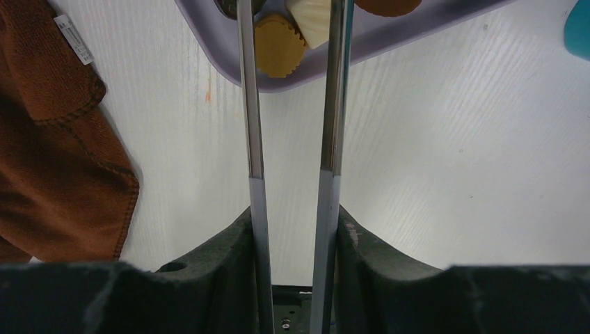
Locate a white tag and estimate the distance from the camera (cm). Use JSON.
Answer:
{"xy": [74, 40], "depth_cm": 15.7}

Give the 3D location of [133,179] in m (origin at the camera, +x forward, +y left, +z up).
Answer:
(0.210, 0.117, -0.008)

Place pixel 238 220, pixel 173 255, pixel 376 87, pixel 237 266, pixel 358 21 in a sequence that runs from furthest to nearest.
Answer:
pixel 173 255 → pixel 376 87 → pixel 358 21 → pixel 238 220 → pixel 237 266

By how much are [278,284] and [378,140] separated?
0.620ft

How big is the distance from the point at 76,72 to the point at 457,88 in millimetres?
222

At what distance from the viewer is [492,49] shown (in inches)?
6.97

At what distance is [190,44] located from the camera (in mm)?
166

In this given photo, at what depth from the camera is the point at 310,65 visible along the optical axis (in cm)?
16.8

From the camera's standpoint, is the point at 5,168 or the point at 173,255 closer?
the point at 5,168

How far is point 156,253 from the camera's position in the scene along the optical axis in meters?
0.272

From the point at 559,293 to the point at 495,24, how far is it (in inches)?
7.31

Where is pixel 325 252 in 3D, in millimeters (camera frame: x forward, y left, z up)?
(107, -9, -30)

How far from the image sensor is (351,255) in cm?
8.4

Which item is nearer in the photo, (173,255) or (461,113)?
(461,113)

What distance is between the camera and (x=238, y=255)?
8.3cm

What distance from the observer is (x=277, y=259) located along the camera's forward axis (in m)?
0.287

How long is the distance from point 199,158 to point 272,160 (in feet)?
0.168

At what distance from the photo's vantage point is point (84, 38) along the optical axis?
0.527 feet

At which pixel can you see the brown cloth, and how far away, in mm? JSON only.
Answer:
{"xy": [56, 174], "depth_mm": 187}
